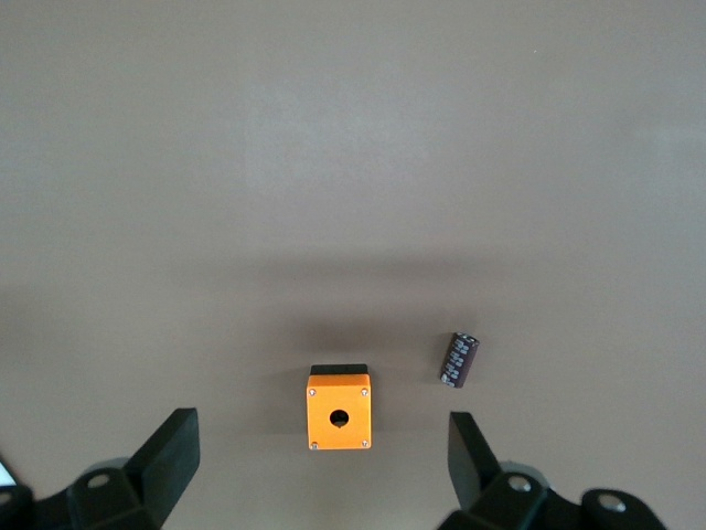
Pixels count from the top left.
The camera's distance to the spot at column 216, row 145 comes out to 484mm.
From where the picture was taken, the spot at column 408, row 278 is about 517mm away.
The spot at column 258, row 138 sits 483mm from the camera.
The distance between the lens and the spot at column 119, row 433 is 546mm.
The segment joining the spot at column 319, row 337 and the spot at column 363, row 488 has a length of 220mm.
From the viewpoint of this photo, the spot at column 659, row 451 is 567mm away.
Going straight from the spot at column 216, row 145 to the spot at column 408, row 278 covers 271mm.
